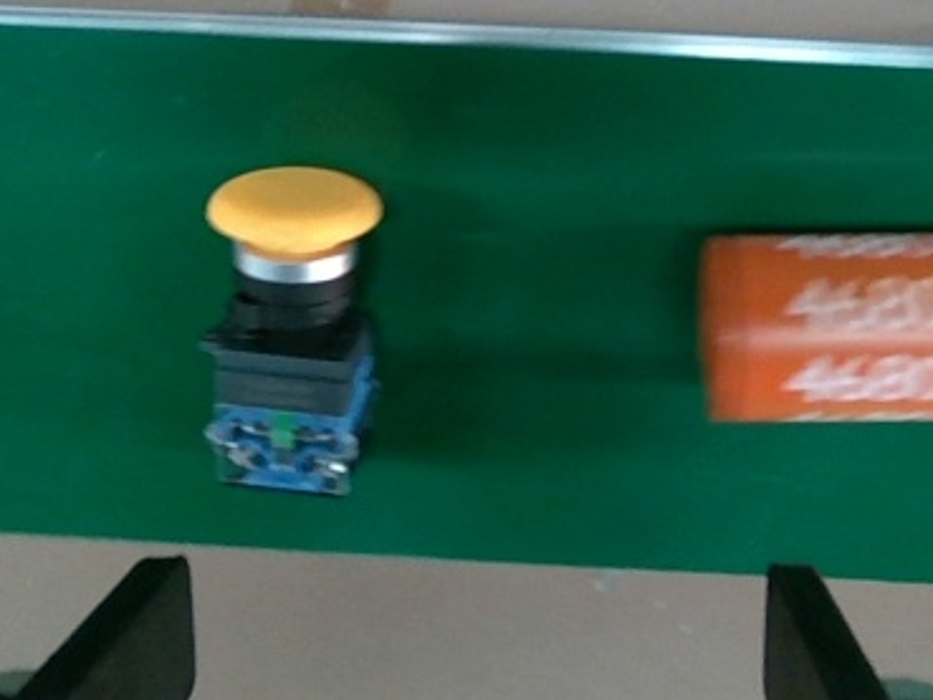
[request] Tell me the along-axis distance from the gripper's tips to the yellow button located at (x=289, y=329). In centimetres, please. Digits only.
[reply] 7.2
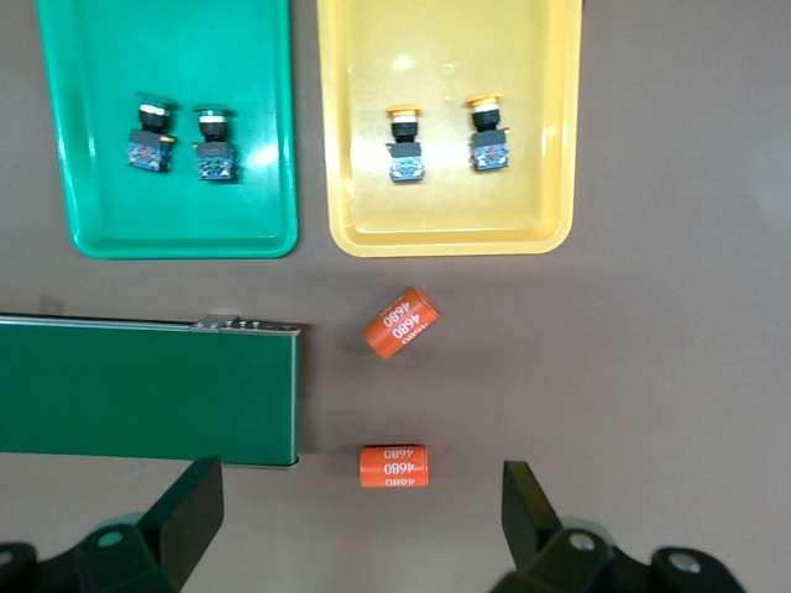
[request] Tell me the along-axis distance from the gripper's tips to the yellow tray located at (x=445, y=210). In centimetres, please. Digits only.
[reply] 39.8
